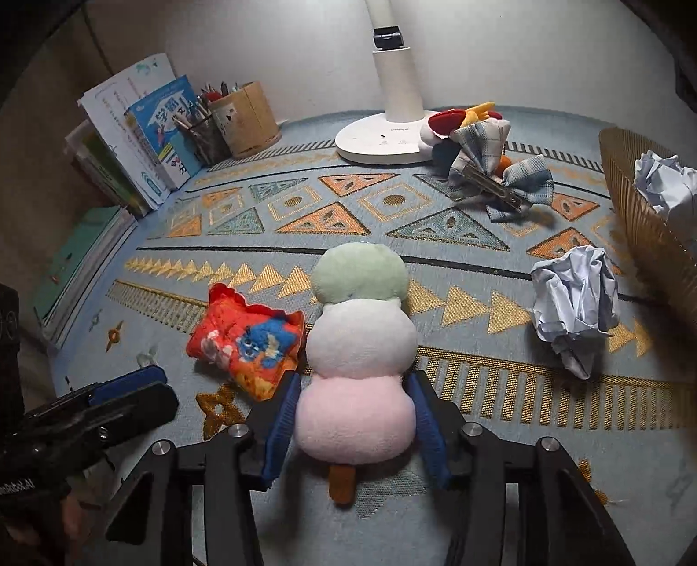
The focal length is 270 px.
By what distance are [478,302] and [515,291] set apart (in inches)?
1.02

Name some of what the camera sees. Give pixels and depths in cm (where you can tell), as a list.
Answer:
- crumpled paper ball [575, 311]: 8.1 cm
- woven gold basket [648, 225]
- plaid bow clip [498, 173]: 16.8 cm

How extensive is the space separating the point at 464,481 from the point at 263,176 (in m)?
0.36

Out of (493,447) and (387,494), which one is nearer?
(493,447)

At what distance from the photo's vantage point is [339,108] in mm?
377

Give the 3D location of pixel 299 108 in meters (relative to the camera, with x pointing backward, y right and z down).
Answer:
(-0.395, -0.084, -0.307)

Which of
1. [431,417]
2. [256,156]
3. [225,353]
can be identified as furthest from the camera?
[256,156]

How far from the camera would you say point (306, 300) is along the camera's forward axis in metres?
0.17

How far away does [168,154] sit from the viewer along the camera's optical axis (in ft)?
1.27

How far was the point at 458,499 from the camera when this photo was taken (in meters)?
0.08

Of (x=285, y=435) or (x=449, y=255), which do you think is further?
(x=449, y=255)

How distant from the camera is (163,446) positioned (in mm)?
59

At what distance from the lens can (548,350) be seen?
0.361 feet

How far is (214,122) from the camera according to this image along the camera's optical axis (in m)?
0.39

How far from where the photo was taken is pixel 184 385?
153 mm

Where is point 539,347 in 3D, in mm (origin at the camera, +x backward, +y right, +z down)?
(-113, 100, 32)

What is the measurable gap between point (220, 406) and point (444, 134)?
10.18 inches

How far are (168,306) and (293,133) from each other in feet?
1.16
